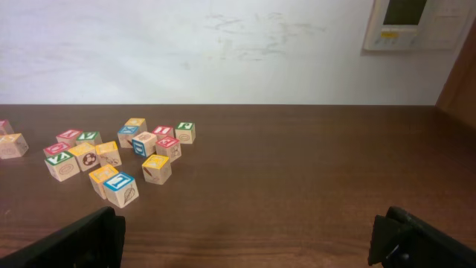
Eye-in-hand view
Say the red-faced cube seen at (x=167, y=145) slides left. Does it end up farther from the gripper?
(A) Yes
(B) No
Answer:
A
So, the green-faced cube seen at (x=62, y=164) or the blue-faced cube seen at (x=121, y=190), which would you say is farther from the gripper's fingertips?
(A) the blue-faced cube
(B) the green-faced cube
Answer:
B
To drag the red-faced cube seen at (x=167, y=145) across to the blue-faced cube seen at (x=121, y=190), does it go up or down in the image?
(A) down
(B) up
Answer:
A
